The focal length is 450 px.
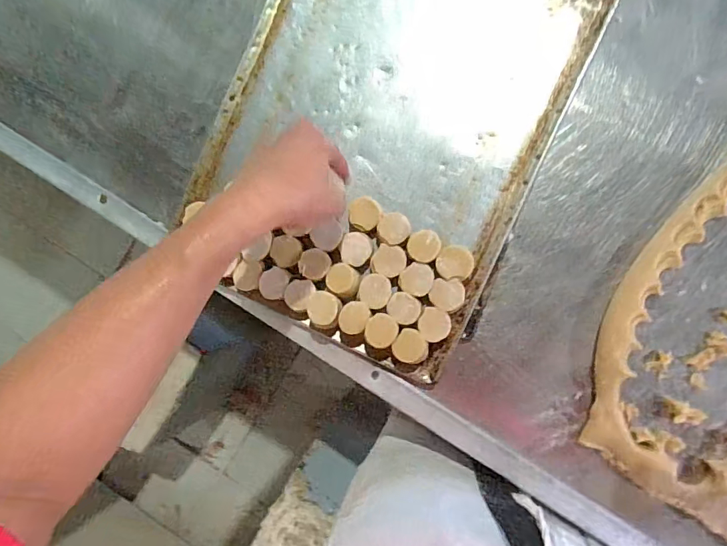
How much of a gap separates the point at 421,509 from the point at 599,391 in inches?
8.10

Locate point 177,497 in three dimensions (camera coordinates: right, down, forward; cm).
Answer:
(-56.4, 67.9, 135.4)

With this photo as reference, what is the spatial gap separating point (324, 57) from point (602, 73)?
28.8cm

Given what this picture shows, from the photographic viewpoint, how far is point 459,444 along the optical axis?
1.539 ft

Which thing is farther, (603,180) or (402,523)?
(603,180)

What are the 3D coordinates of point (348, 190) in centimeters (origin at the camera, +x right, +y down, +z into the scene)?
(-1.6, -8.9, 47.8)

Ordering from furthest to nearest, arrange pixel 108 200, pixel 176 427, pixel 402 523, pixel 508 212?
1. pixel 176 427
2. pixel 108 200
3. pixel 508 212
4. pixel 402 523

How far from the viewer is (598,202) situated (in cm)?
44.9

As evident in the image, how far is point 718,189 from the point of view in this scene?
41.7cm

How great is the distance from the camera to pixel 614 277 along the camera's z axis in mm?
439

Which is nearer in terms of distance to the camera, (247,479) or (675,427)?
(675,427)

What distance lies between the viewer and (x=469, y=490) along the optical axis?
1.478 ft

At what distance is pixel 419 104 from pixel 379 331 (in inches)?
9.44

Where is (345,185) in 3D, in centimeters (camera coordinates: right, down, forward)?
(-2.0, -9.3, 47.6)

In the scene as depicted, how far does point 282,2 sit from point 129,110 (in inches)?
8.49

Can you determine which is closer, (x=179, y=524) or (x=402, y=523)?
(x=402, y=523)

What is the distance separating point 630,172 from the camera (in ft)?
1.457

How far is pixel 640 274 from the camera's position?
430 millimetres

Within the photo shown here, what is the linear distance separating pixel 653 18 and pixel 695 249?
0.235 metres

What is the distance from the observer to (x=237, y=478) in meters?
1.391

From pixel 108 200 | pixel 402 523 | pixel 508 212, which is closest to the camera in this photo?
pixel 402 523

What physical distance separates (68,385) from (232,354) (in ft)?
3.900

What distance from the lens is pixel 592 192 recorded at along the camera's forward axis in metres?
0.451
